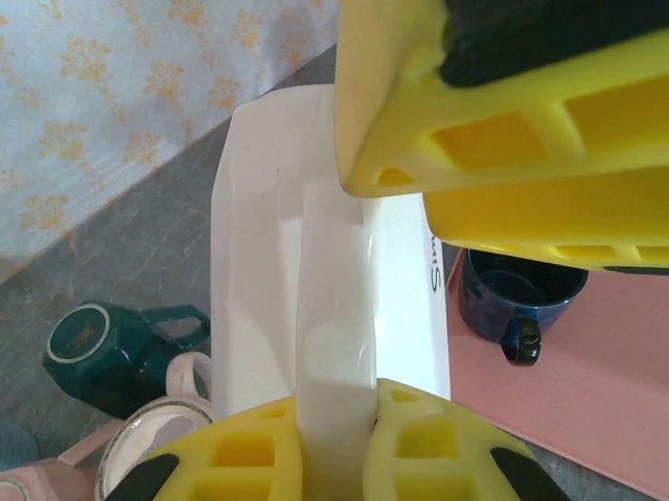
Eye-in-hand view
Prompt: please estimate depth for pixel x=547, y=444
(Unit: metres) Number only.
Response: 0.316

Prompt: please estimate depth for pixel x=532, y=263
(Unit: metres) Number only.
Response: 0.379

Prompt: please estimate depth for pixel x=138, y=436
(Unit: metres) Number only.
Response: 0.247

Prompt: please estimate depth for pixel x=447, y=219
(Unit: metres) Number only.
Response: 0.087

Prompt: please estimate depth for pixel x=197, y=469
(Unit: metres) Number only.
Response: 0.061

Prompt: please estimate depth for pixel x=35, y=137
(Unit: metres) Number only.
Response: 0.452

